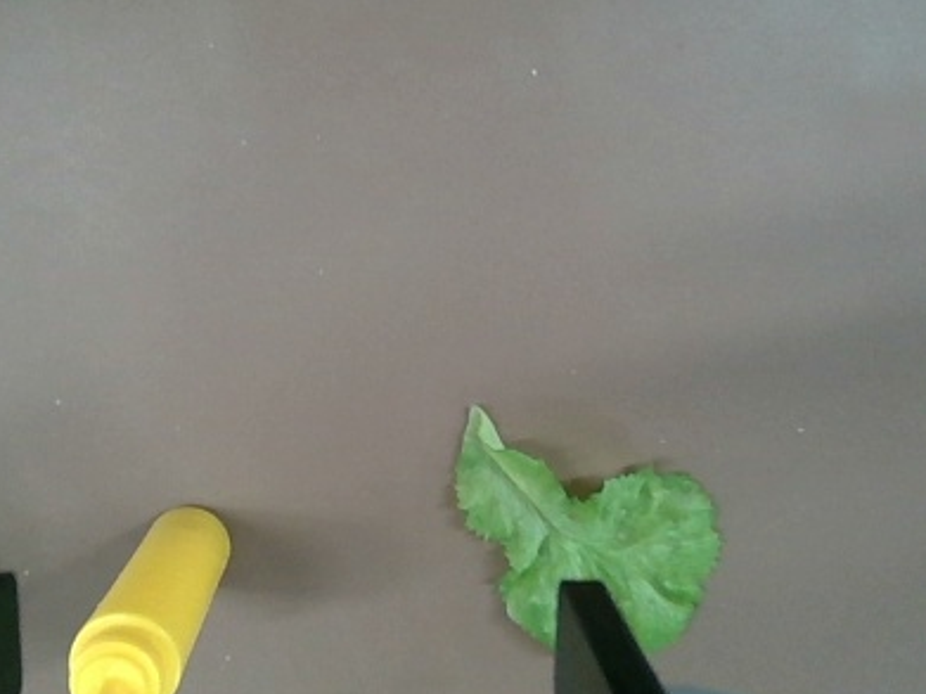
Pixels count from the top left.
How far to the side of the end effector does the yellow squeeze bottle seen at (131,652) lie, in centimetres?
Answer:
left by 8.0 centimetres
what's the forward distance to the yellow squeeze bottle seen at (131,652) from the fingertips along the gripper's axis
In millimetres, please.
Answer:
202 millimetres
